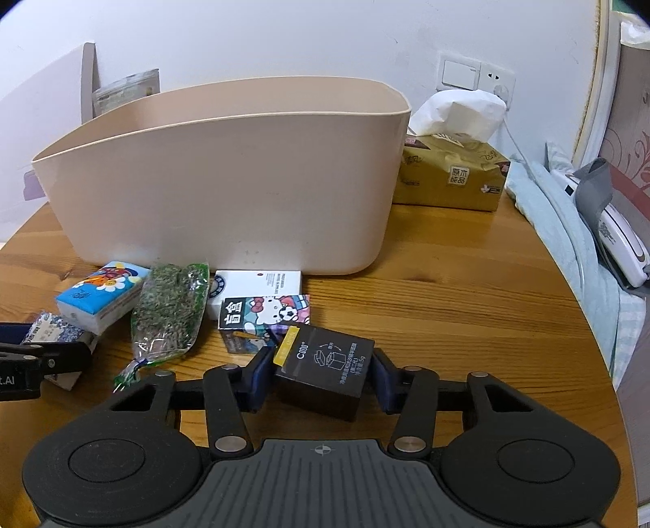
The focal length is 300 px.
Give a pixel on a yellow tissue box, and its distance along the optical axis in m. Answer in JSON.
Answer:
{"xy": [451, 175], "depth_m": 0.260}

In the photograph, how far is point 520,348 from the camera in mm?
171

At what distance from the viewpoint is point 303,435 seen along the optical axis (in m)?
0.136

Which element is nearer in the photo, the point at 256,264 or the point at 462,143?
the point at 256,264

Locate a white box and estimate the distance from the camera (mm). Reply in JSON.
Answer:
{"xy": [256, 288], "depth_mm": 185}

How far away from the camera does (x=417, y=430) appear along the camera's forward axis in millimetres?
63

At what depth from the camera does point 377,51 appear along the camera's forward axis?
0.441 metres

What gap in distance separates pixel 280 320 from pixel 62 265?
0.258 m

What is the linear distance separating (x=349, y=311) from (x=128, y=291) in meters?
0.144

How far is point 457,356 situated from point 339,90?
0.895 feet

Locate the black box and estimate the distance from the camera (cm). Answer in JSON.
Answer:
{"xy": [325, 374], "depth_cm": 11.7}

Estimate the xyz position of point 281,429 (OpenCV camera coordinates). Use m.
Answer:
(-0.021, 0.071, 0.139)

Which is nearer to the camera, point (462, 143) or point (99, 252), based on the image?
point (99, 252)

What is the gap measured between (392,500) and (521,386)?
0.158 metres

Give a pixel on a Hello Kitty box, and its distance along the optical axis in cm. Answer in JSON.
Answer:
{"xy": [264, 321], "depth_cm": 15.9}

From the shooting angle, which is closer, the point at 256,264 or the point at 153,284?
the point at 153,284

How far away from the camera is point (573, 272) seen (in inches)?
10.66

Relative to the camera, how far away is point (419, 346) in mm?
175

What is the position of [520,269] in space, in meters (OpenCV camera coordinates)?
(0.176, -0.015, 0.229)

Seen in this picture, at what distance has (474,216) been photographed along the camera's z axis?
0.940 ft

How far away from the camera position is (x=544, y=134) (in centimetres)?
49.0
